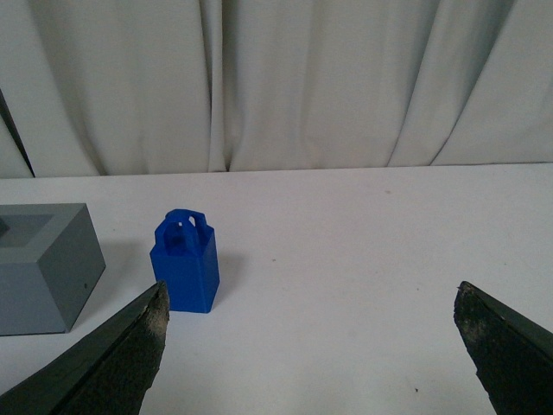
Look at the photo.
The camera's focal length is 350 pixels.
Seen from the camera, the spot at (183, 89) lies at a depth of twenty inches.
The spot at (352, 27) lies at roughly eighteen inches from the camera.
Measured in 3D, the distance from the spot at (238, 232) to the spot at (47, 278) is nine inches.
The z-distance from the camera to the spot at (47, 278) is eleven inches.
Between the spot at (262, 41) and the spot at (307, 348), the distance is fifteen inches.
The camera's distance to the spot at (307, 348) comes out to eleven inches.
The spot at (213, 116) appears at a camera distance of twenty-one inches.
